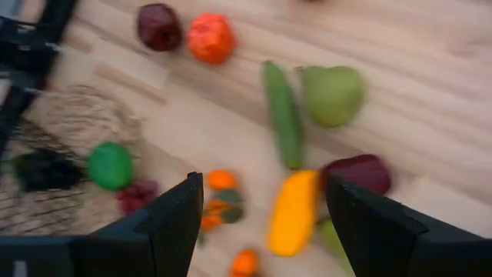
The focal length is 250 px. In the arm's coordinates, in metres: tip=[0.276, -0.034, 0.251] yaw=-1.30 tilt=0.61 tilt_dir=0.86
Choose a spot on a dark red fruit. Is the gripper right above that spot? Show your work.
Dark red fruit: at (159, 30)
Where the gripper would land: (316, 177)
Gap right in the image ≈ -0.229 m
Gap up in the image ≈ 0.231 m
Image right, in the arm's axes = (cos(yaw), sin(yaw)) = (cos(-1.30), sin(-1.30)) = (0.267, -0.964)
Image up, in the arm's axes = (-sin(yaw), cos(yaw)) = (0.964, 0.267)
Move = gap right × image right + gap up × image up = -0.229 × (0.267, -0.964) + 0.231 × (0.964, 0.267) = (0.162, 0.282) m
New position = tip + move = (0.276, -0.034) + (0.162, 0.282) = (0.438, 0.248) m
Distance to move = √(0.162² + 0.282²) = 0.325 m
Lined up (within 0.02 m)? 0.325 ≥ 0.02, so no
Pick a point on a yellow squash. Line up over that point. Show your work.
Yellow squash: at (293, 222)
Where the gripper would land: (316, 177)
Gap right in the image ≈ -0.029 m
Gap up in the image ≈ -0.056 m
Image right, in the arm's axes = (cos(yaw), sin(yaw)) = (cos(-1.30), sin(-1.30)) = (0.267, -0.964)
Image up, in the arm's axes = (-sin(yaw), cos(yaw)) = (0.964, 0.267)
Move = gap right × image right + gap up × image up = -0.029 × (0.267, -0.964) + (-0.056) × (0.964, 0.267) = (-0.062, 0.013) m
New position = tip + move = (0.276, -0.034) + (-0.062, 0.013) = (0.214, -0.021) m
Distance to move = √((-0.062)² + 0.013²) = 0.063 m
Already lined up (within 0.02 m)? 0.063 ≥ 0.02, so no
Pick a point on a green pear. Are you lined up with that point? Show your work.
Green pear: at (332, 84)
Where the gripper would land: (316, 177)
Gap right in the image ≈ 0.025 m
Gap up in the image ≈ 0.110 m
Image right, in the arm's axes = (cos(yaw), sin(yaw)) = (cos(-1.30), sin(-1.30)) = (0.267, -0.964)
Image up, in the arm's axes = (-sin(yaw), cos(yaw)) = (0.964, 0.267)
Move = gap right × image right + gap up × image up = 0.025 × (0.267, -0.964) + 0.110 × (0.964, 0.267) = (0.113, 0.005) m
New position = tip + move = (0.276, -0.034) + (0.113, 0.005) = (0.389, -0.029) m
Distance to move = √(0.113² + 0.005²) = 0.113 m
Lined up (within 0.02 m)? 0.113 ≥ 0.02, so no
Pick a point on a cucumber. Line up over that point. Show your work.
Cucumber: at (284, 115)
Where the gripper would land: (316, 177)
Gap right in the image ≈ -0.040 m
Gap up in the image ≈ 0.084 m
Image right, in the arm's axes = (cos(yaw), sin(yaw)) = (cos(-1.30), sin(-1.30)) = (0.267, -0.964)
Image up, in the arm's axes = (-sin(yaw), cos(yaw)) = (0.964, 0.267)
Move = gap right × image right + gap up × image up = -0.040 × (0.267, -0.964) + 0.084 × (0.964, 0.267) = (0.070, 0.061) m
New position = tip + move = (0.276, -0.034) + (0.070, 0.061) = (0.346, 0.027) m
Distance to move = √(0.070² + 0.061²) = 0.093 m
Already lined up (within 0.02 m)? 0.093 ≥ 0.02, so no
